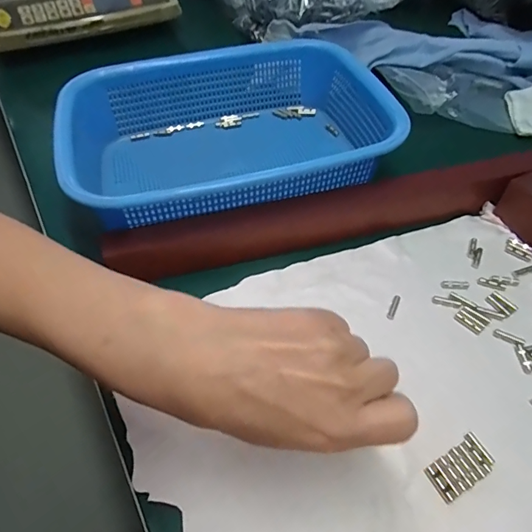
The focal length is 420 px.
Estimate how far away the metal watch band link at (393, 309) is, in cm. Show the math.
Edges: (398, 295), (389, 319)
True span ≈ 2.0 cm
Apparent span = √((398 − 389)² + (319 − 295)²) = 26 px
Distance from the camera = focal length × true span / apparent span = 420 × 2.0 / 26 = 32.3 cm
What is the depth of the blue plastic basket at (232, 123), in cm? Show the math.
Edges: (53, 160), (392, 95)
True span ≈ 33.5 cm
Apparent span = √((392 − 53)² + (160 − 95)²) = 345 px
Distance from the camera = focal length × true span / apparent span = 420 × 33.5 / 345 = 40.8 cm
